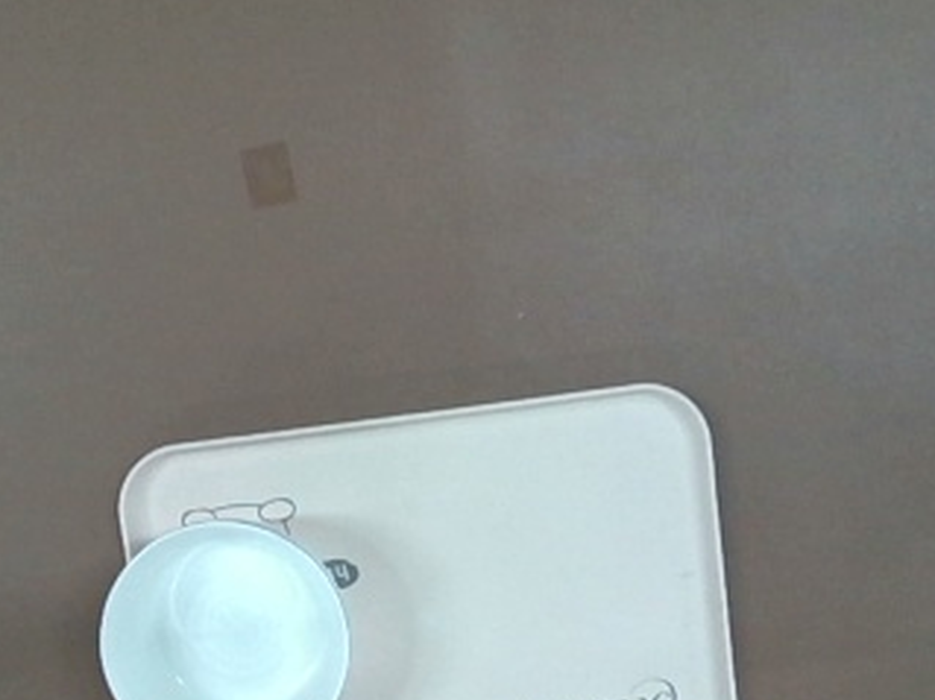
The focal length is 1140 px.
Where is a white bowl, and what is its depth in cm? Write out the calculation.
Location: (227, 622)
Edge pixels: (101, 642), (347, 642)
Apparent size = 347 - 101 = 246 px
Real size ≈ 11.8 cm
Distance from the camera = focal length * real size / apparent size = 1140 * 11.8 / 246 = 54.7 cm
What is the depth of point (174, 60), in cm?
56.3
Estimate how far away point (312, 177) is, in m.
0.570
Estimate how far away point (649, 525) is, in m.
0.590
